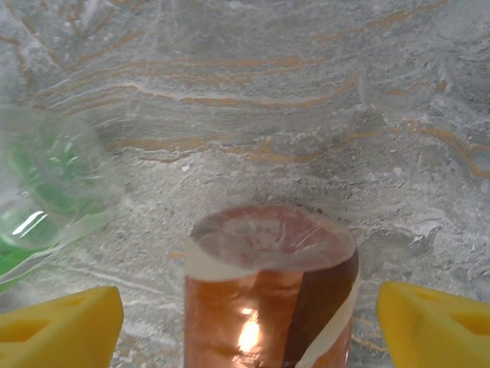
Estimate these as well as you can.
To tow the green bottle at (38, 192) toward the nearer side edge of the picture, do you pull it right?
no
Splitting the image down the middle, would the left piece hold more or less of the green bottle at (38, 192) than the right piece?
more
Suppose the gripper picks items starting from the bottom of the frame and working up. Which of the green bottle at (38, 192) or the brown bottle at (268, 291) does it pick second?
the green bottle
